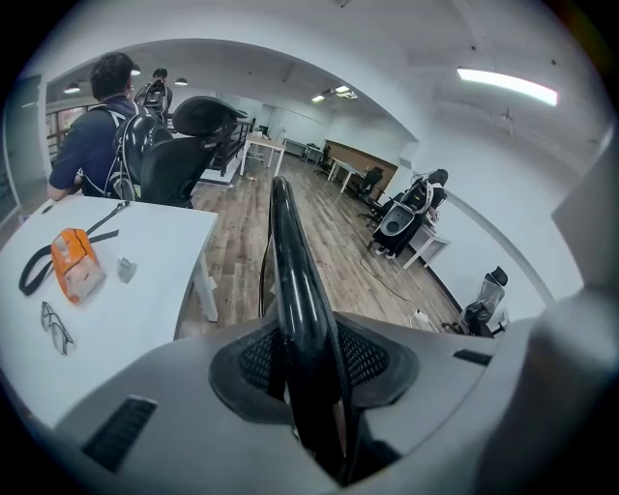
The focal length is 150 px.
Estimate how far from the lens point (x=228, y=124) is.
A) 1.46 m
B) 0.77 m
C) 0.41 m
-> C
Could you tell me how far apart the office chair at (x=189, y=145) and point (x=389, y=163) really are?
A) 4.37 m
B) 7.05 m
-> A
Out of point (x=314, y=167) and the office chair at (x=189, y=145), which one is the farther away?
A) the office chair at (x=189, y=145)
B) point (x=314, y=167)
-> B
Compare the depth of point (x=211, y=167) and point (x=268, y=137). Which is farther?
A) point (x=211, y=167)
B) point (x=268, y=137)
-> B
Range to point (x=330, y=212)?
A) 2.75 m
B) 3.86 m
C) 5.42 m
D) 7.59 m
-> A
